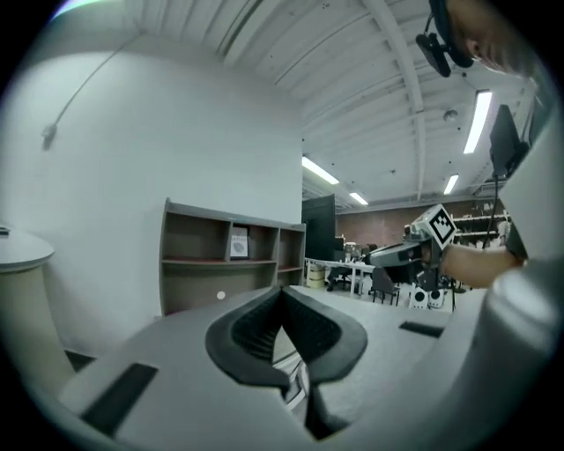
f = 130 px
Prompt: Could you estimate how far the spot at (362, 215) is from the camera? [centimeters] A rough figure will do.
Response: 476 cm

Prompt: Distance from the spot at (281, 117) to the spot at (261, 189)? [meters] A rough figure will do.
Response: 0.84 m

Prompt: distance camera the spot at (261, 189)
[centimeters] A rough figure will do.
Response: 92 cm

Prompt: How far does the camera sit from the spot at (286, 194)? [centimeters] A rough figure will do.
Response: 107 cm

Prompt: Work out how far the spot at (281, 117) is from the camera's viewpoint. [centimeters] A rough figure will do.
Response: 111 cm

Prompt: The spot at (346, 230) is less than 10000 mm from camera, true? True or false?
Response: true

